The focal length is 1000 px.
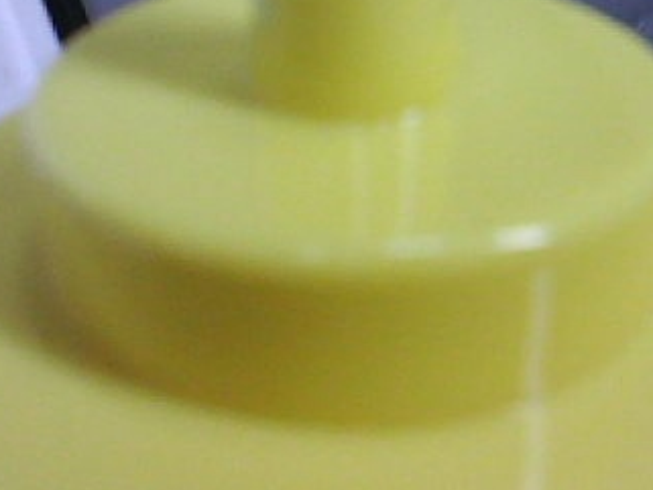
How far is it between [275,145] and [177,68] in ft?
0.038

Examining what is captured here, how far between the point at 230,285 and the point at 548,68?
29mm

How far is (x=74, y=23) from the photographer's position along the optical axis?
0.392m

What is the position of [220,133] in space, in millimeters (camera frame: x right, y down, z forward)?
(-7, -7, 62)

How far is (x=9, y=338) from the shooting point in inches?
2.37

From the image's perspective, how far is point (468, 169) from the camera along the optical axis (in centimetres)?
5.9

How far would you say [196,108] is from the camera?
2.53 inches

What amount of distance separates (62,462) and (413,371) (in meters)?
0.019

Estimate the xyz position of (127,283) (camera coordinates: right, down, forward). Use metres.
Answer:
(-0.011, 0.002, 0.058)

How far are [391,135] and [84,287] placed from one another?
0.068 ft

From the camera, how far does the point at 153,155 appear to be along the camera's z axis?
60 mm

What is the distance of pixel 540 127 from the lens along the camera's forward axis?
0.207 feet

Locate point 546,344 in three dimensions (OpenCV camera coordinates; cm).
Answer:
(1.3, 0.6, 5.7)

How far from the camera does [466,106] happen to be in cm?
6.5

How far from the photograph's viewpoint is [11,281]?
0.209 feet

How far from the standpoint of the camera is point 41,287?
0.063m
